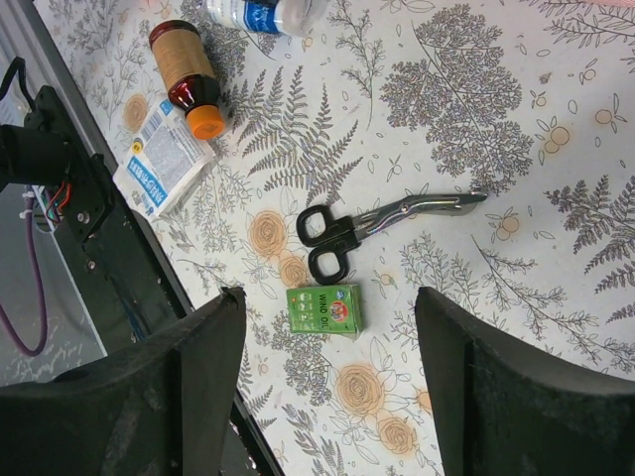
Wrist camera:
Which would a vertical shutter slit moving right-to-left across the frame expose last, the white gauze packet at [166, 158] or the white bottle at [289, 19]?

The white gauze packet

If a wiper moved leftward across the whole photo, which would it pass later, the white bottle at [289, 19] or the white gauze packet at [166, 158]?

The white gauze packet

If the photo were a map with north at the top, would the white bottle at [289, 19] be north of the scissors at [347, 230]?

Yes

